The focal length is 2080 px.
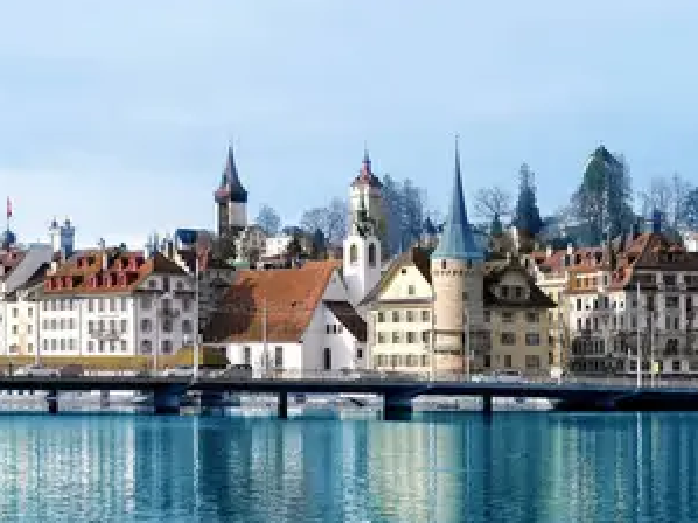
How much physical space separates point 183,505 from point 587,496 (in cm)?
1394

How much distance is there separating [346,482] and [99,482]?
9.13 metres

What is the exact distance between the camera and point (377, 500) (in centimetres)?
6749

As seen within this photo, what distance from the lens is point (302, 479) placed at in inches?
3047

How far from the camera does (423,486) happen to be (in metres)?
74.1

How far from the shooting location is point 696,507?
65467mm

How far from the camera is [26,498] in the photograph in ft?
224

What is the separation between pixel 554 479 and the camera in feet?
258

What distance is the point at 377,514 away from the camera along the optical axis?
62117mm

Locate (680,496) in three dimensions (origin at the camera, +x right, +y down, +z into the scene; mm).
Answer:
(11210, 7935, 70344)

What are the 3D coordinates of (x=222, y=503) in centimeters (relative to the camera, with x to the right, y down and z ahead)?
(-402, 771, 6616)

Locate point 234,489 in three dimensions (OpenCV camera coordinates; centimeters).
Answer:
(-399, 795, 7241)

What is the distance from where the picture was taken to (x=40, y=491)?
2824 inches

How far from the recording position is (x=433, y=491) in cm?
7177
